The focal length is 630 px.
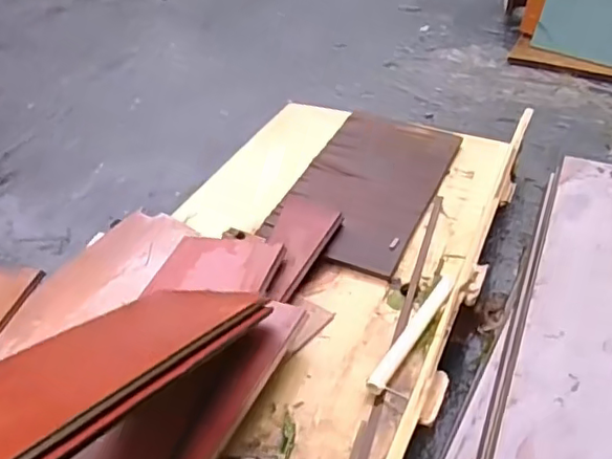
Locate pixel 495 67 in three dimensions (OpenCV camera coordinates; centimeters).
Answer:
(57.5, -49.1, 189.1)

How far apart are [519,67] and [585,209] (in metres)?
0.909

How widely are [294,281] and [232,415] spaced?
29.0 centimetres

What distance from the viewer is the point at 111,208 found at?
138.3 cm

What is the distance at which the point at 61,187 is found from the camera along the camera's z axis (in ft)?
4.760

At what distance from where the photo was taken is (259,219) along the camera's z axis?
1229 mm

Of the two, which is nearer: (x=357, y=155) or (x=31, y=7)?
(x=357, y=155)

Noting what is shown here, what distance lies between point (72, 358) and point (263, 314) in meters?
0.248

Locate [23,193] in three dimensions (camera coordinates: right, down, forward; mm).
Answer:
(-627, -80, 1445)

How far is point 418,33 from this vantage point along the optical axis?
2143 mm

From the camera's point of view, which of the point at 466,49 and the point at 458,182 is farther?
the point at 466,49

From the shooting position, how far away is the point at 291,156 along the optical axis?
142.4 cm

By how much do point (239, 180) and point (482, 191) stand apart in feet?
1.666

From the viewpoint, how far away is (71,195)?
1425 mm

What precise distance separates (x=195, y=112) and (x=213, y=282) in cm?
71.5

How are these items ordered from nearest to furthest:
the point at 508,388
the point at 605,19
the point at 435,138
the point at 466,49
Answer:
the point at 508,388, the point at 435,138, the point at 605,19, the point at 466,49

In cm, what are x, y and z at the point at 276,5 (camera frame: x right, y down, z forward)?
(-11.3, -86.4, 246.4)

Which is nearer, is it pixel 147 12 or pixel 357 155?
pixel 357 155

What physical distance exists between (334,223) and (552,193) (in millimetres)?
430

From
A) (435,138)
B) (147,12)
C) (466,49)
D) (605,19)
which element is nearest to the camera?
(435,138)

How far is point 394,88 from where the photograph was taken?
70.47 inches

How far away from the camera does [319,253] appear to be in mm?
1108

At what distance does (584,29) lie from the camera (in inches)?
72.33
